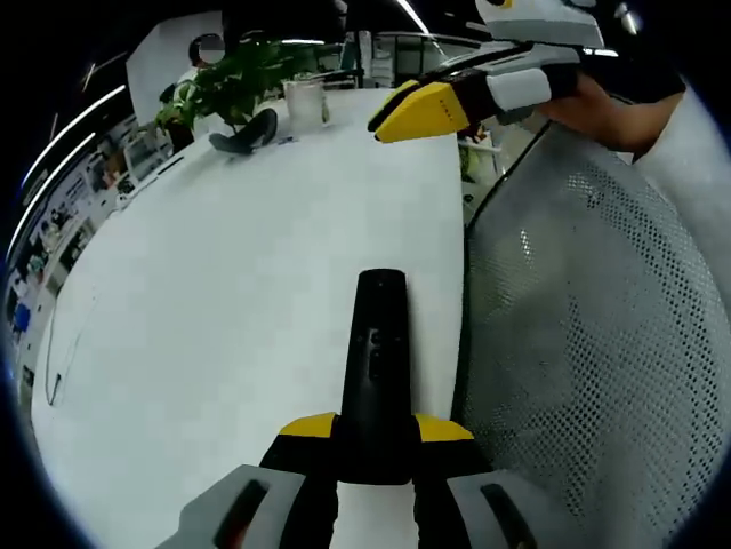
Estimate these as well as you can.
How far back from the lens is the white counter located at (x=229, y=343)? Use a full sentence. Relative to the camera, the white counter located at (x=229, y=343) sits at a depth of 174 mm.
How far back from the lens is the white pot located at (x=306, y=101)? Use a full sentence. Relative to the camera, the white pot located at (x=306, y=101) sits at a depth of 400 mm.
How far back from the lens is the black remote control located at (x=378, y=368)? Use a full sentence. Relative to the camera, the black remote control located at (x=378, y=368) sits at a depth of 124 mm.
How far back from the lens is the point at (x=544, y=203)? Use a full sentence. Relative to the camera, the point at (x=544, y=203) sits at a depth of 139 mm.
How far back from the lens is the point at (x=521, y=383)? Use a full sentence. Relative to the camera, the point at (x=521, y=383) sits at a depth of 127 mm.
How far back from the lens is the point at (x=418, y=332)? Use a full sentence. Relative to the camera, the point at (x=418, y=332) sits at a depth of 178 mm.
